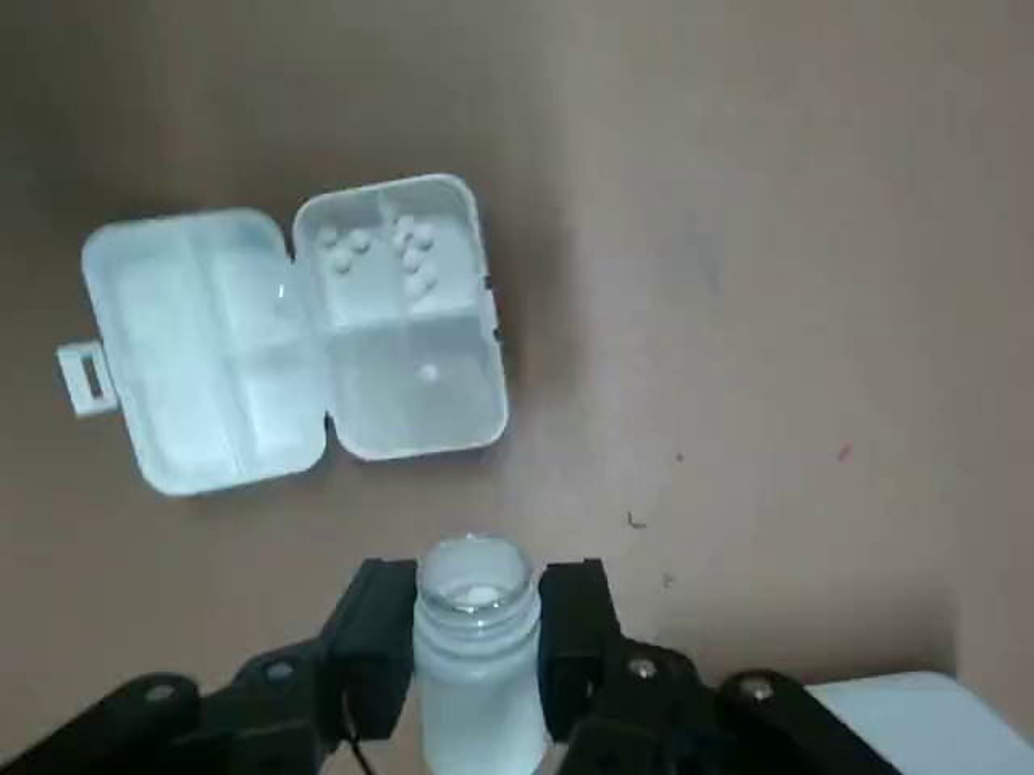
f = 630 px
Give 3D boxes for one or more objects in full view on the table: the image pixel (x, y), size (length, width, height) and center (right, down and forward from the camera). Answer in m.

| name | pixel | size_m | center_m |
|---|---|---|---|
| white plastic object | [225, 356] | [0.162, 0.109, 0.035] | [-0.090, -0.019, 0.256] |

